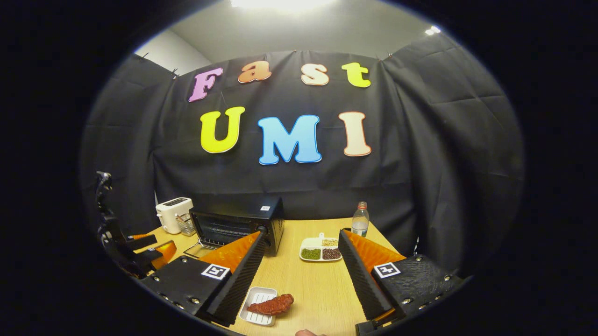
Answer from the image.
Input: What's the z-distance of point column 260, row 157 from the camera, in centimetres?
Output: Roughly 76.3 centimetres.
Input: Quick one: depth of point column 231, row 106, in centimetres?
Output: Roughly 75.1 centimetres.
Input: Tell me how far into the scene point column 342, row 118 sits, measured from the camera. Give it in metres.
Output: Roughly 0.743 metres.
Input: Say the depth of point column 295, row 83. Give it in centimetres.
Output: Roughly 74.0 centimetres.
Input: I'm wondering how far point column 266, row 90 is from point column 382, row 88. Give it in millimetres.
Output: Roughly 733 millimetres.
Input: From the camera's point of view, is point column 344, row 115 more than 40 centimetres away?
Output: Yes.
